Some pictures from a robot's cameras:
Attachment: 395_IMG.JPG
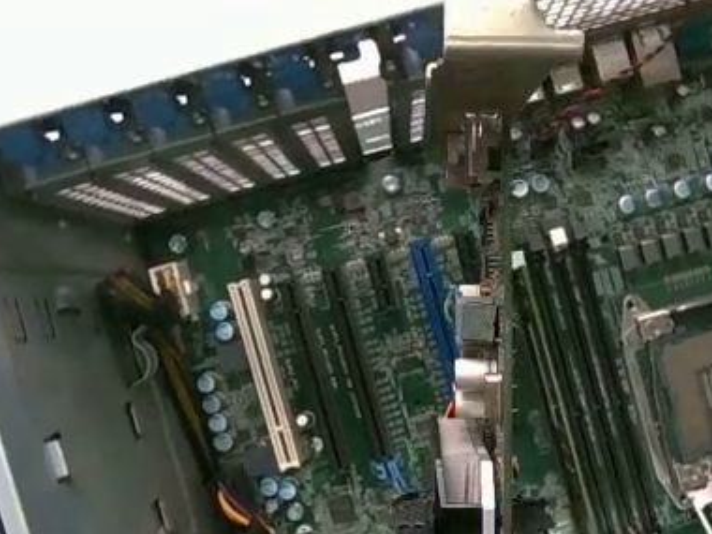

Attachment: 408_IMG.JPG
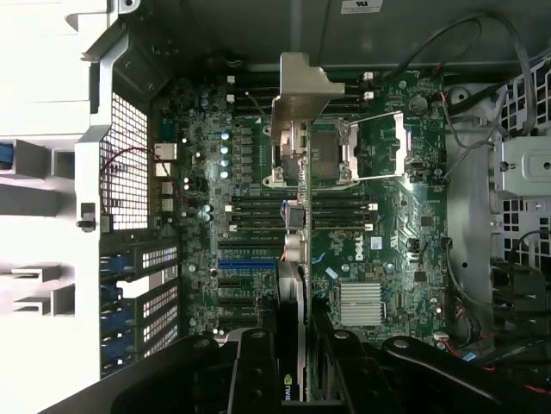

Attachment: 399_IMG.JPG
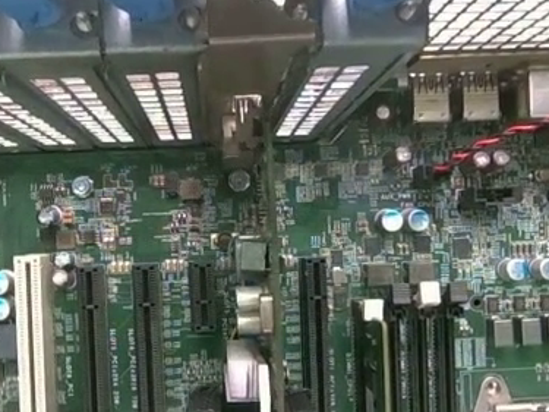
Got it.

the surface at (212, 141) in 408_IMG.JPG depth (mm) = 373
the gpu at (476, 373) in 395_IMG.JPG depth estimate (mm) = 151
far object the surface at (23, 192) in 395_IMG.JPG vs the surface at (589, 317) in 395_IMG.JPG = surface at (589, 317) in 395_IMG.JPG
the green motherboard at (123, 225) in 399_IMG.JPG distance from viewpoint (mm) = 213
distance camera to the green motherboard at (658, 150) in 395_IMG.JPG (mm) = 333
